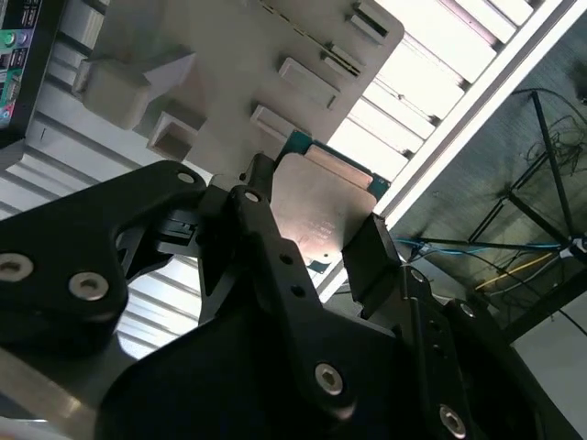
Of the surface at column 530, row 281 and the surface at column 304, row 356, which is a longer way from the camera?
the surface at column 530, row 281
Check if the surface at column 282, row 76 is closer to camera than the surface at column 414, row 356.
no
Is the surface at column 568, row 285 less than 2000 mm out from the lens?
yes
